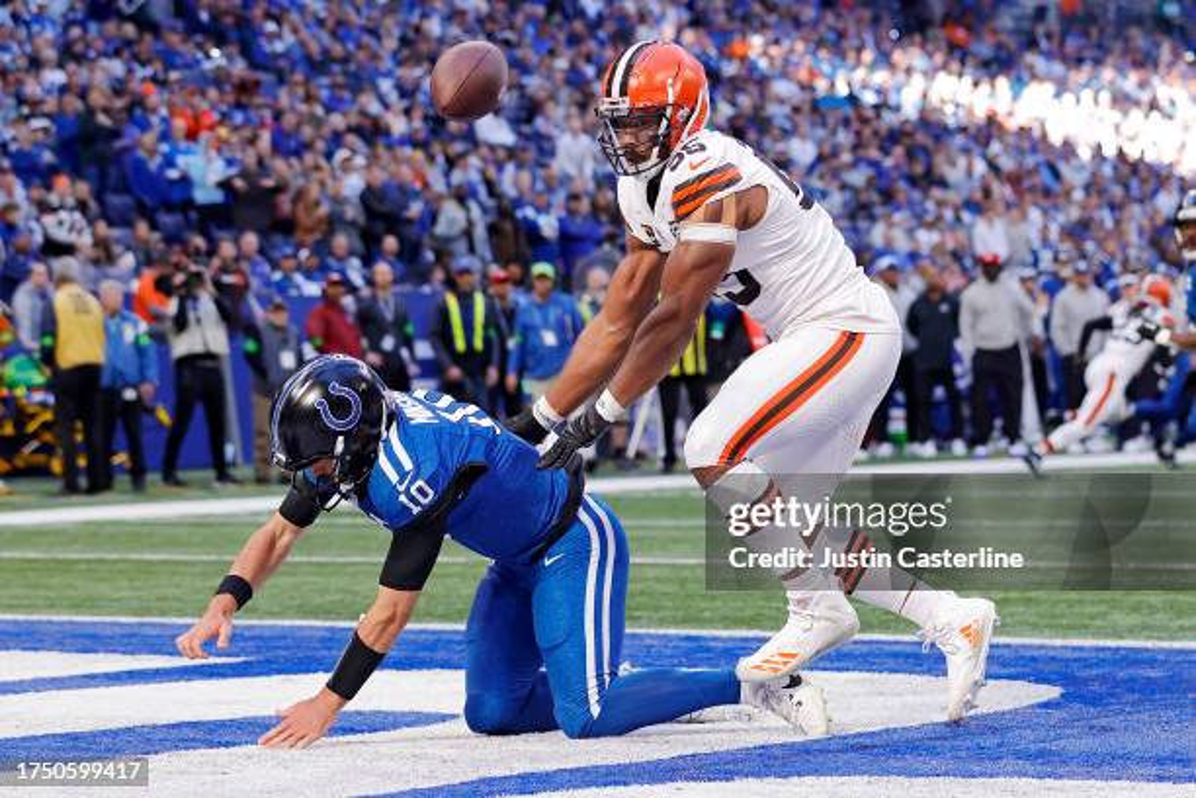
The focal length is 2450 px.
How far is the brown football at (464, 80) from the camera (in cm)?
887.5
